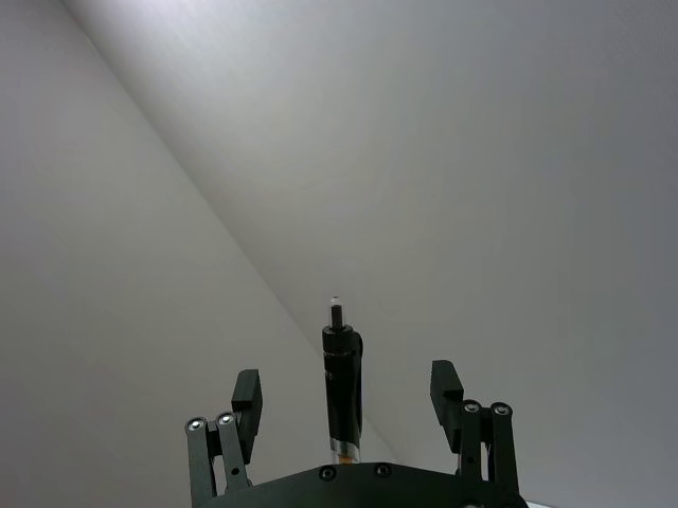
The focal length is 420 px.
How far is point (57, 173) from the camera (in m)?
0.80
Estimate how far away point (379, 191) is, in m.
0.51
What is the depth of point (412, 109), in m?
0.42
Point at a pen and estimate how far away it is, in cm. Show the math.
Position in the image: (341, 392)
Edge pixels: (325, 381), (361, 381)
Apparent size = 361 - 325 = 36 px
True size ~ 1.4 cm
Depth = focal length * true size / apparent size = 420 * 1.4 / 36 = 16.3 cm
